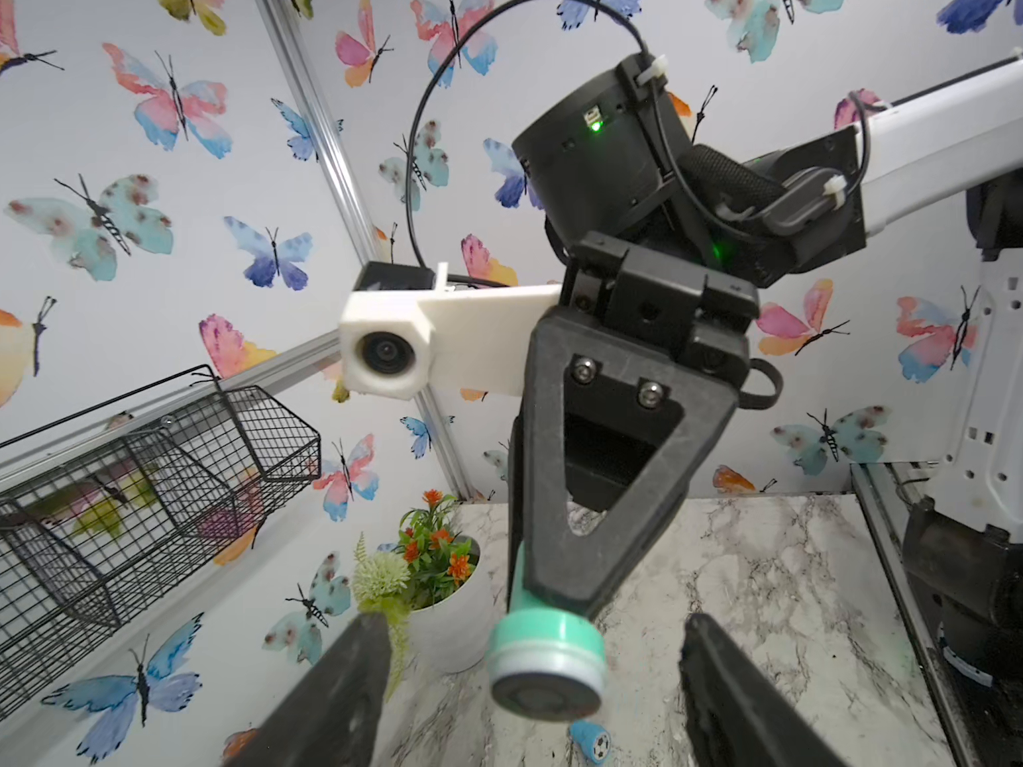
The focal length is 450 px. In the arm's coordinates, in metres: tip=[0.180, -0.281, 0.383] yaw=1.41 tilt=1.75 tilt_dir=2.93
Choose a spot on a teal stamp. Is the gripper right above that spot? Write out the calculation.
Teal stamp: pixel (546, 660)
Spot straight below the gripper: (527, 629)
Error right in the image ≈ 0.005 m
Error up in the image ≈ -0.014 m
Image right, in the arm's axes = (cos(yaw), sin(yaw)) = (cos(1.41), sin(1.41)) = (0.160, 0.987)
Image up, in the arm's axes = (-sin(yaw), cos(yaw)) = (-0.987, 0.160)
Move = error right · image right + error up · image up = 0.005 · (0.160, 0.987) + (-0.014) · (-0.987, 0.160) = (0.015, 0.003) m
New position = tip + move = (0.180, -0.281) + (0.015, 0.003) = (0.195, -0.278) m
Length of the move = √(0.015² + 0.003²) = 0.015 m
Lined up (within 0.02 m)? 0.015 < 0.02, so yes
